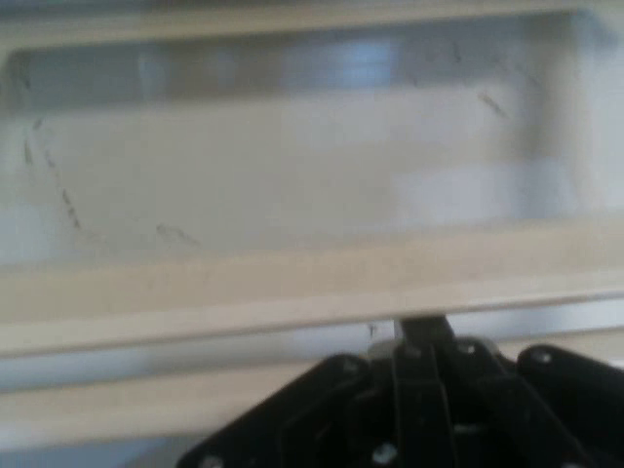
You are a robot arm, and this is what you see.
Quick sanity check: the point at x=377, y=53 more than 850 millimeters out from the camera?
no
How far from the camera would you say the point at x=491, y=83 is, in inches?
15.3 inches
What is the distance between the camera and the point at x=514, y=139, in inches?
14.8 inches
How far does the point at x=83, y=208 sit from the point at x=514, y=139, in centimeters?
27.0 centimeters
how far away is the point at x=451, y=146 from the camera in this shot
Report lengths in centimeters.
37.4 centimeters
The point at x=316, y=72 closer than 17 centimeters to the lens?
no
